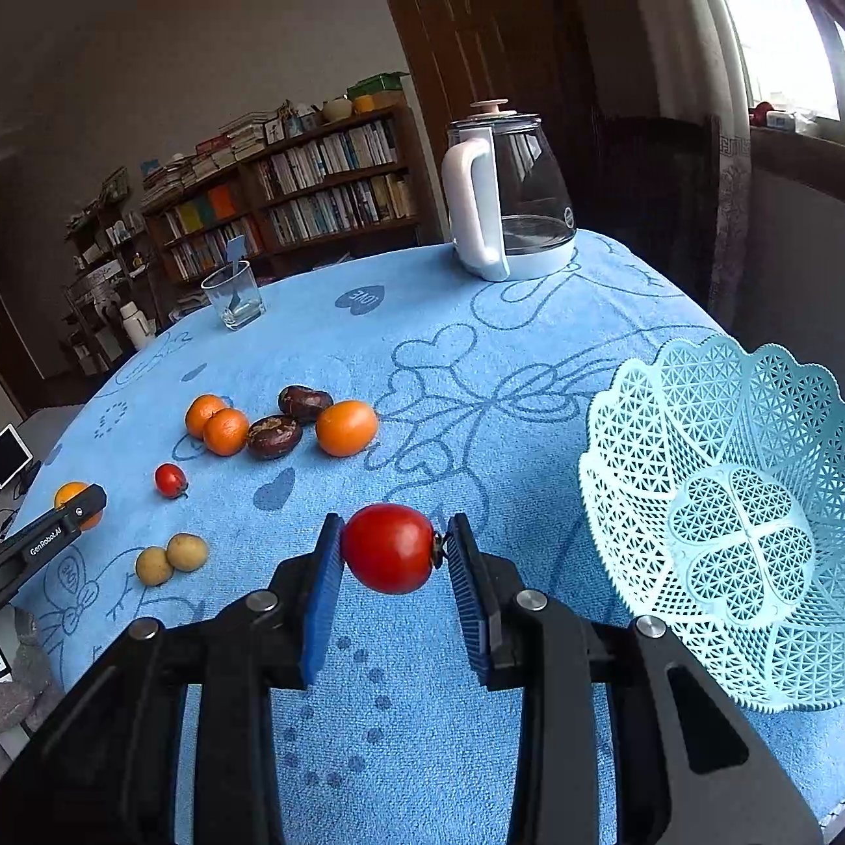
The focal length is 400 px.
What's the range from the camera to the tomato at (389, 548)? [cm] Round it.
11 centimeters

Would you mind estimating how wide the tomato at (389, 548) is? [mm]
29 millimeters

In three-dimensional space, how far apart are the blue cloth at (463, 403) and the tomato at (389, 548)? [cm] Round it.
18 centimeters

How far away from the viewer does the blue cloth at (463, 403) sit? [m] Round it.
0.28 meters

